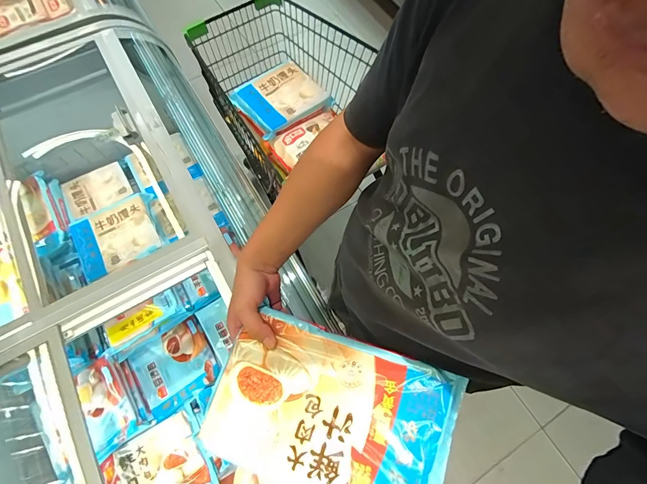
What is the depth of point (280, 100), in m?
1.056
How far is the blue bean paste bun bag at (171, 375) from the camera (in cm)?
92.5
